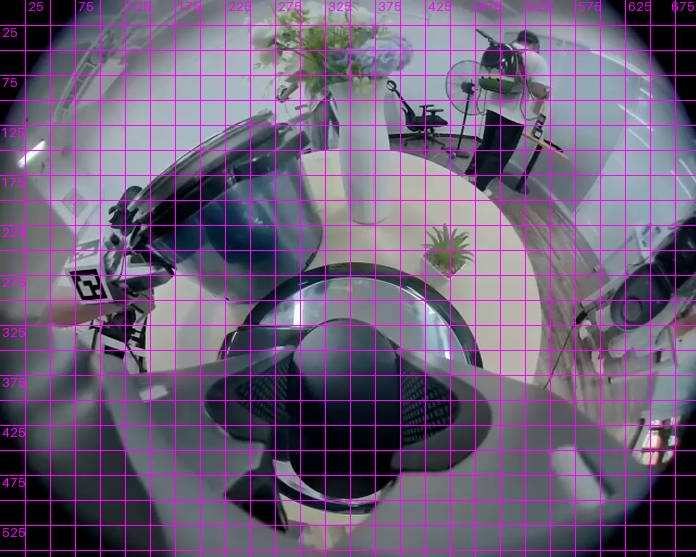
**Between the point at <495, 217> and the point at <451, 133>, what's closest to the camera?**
the point at <495, 217>

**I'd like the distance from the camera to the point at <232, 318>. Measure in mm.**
around 263 mm

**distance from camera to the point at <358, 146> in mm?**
around 226 mm

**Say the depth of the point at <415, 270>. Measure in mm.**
around 268 mm

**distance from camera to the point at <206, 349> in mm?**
around 236 mm

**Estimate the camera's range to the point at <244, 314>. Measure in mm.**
around 263 mm

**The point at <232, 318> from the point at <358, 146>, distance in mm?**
around 371 mm

